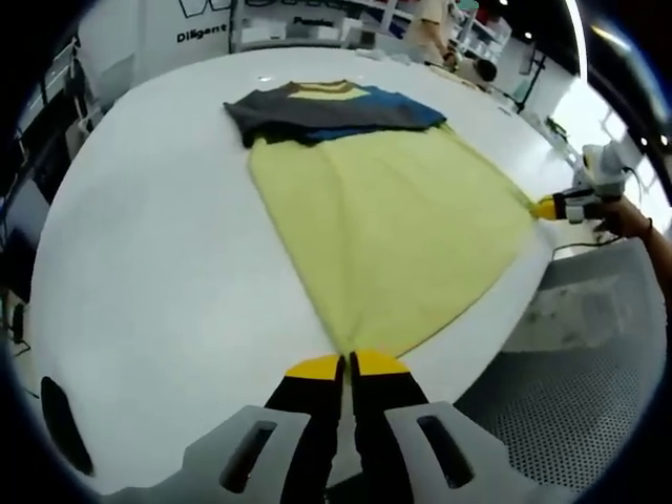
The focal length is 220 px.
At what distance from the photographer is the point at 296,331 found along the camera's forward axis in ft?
0.412

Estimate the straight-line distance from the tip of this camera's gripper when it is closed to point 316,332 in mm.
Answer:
12

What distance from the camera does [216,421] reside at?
86 mm

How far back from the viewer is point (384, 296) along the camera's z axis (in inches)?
5.69

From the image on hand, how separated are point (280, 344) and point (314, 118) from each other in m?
0.258

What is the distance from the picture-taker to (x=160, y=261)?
12.8 cm

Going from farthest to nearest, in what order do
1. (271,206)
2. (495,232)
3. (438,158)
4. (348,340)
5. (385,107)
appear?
(385,107)
(438,158)
(495,232)
(271,206)
(348,340)

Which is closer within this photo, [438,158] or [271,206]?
[271,206]

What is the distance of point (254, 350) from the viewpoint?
115 mm

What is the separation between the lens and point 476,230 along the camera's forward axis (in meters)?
0.196

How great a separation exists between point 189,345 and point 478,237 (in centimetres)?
25.6

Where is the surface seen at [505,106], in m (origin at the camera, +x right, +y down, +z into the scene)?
(1.256, -1.105, 1.072)

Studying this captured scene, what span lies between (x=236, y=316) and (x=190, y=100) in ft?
1.396

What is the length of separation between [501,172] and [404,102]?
21.9cm

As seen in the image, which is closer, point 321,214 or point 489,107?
point 321,214

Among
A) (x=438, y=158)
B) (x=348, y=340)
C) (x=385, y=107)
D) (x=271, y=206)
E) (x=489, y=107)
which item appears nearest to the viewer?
(x=348, y=340)

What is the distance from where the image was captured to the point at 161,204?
0.503ft

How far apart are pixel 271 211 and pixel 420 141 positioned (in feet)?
0.757

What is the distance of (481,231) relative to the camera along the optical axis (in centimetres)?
19.7

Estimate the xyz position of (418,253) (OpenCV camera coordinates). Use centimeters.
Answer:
(6.1, 0.2, 16.7)

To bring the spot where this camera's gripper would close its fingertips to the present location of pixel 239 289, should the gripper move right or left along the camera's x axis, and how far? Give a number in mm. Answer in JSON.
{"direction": "left", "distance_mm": 62}

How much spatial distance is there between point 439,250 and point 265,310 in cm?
14.1

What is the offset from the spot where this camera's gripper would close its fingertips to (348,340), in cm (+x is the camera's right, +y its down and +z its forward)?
(0.7, 0.3, 0.2)

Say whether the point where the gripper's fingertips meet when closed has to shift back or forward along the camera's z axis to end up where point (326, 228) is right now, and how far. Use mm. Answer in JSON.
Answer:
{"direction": "forward", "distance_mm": 40}

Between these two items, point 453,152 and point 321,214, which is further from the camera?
point 453,152

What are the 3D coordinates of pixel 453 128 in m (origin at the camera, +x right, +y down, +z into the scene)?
(0.213, -0.233, 0.338)

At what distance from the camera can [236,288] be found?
132mm
